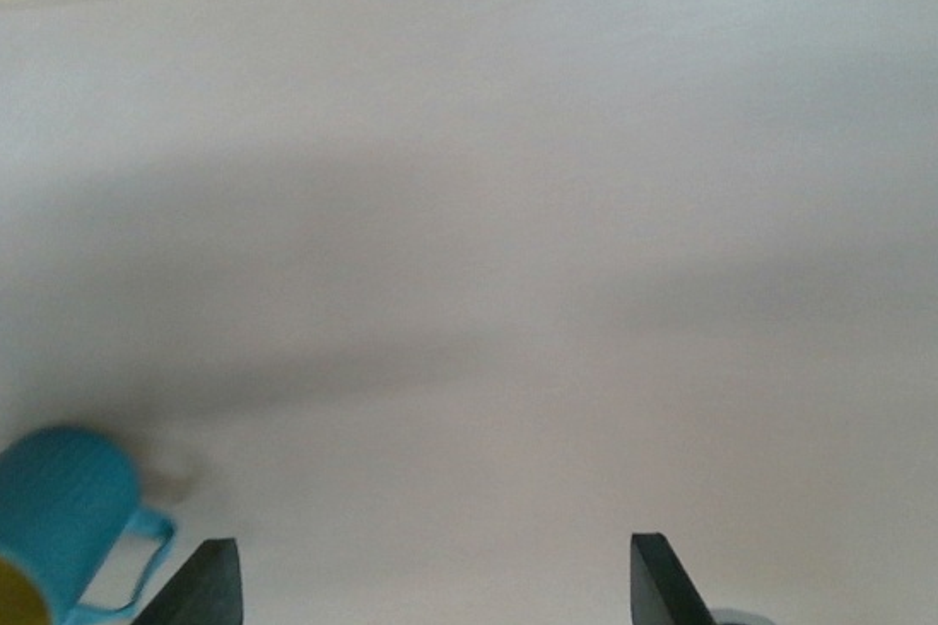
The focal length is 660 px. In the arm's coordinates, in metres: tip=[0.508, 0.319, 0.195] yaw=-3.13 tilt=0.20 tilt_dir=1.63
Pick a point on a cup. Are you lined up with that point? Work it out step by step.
Cup: at (36, 552)
Going straight down, the gripper lands at: (452, 301)
Gap right in the picture: about -0.182 m
Gap up in the picture: about -0.083 m
Picture right, in the arm's axes = (cos(yaw), sin(yaw)) = (cos(-3.13), sin(-3.13)) = (-1.000, -0.012)
Picture up, in the arm's axes = (-sin(yaw), cos(yaw)) = (0.012, -1.000)
Move = gap right * picture right + gap up * picture up = -0.182 * (-1.000, -0.012) + (-0.083) * (0.012, -1.000) = (0.181, 0.085) m
Target = tip + move = (0.508, 0.319) + (0.181, 0.085) = (0.689, 0.404) m
Length of the move = sqrt(0.181^2 + 0.085^2) = 0.200 m
Lined up (within 0.02 m)? 0.200 >= 0.02, so no
